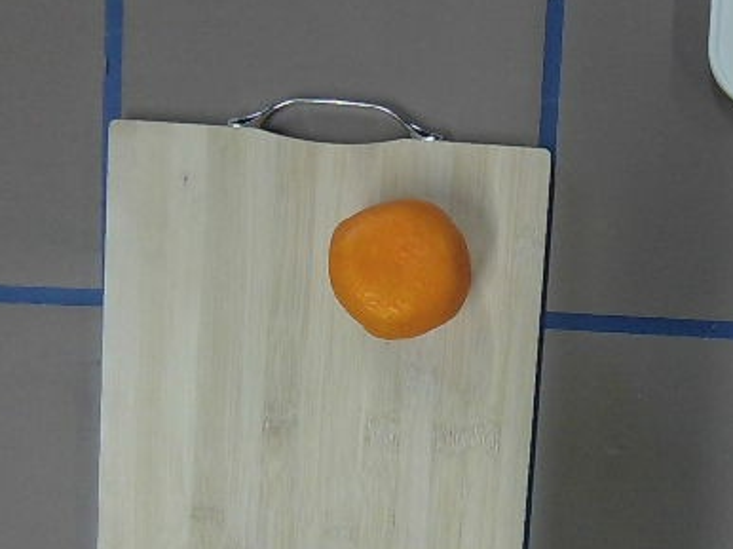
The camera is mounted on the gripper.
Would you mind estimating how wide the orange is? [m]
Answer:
0.070 meters
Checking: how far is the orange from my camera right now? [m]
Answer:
0.440 meters
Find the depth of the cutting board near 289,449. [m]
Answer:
0.496 meters
